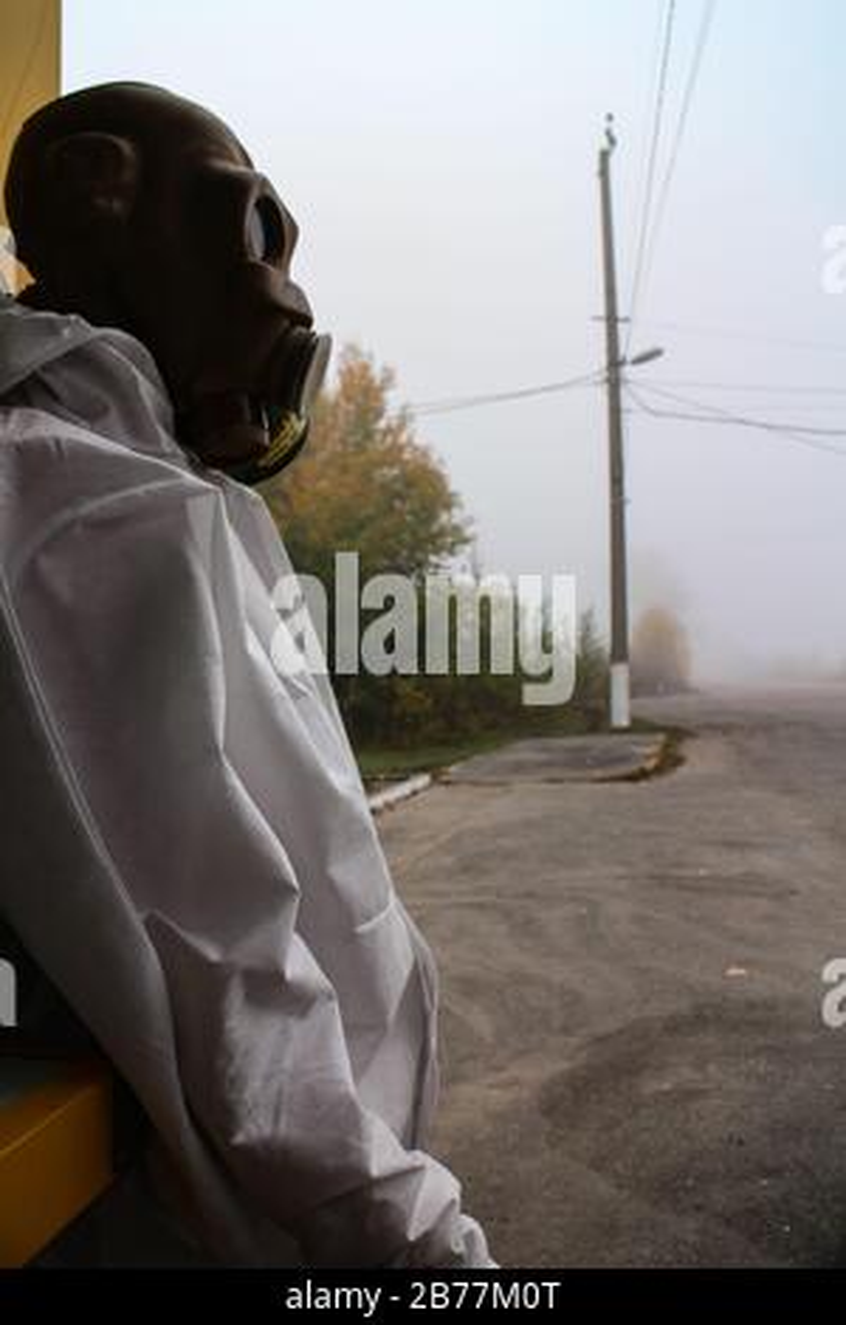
The distance from the gas mask at x=249, y=339 to the suit sleeve at x=224, y=872 is 1.3 feet.
